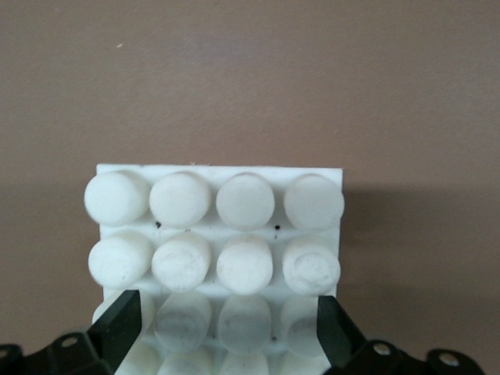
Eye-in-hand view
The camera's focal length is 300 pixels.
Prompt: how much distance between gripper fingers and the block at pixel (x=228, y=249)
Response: About 1.6 inches.

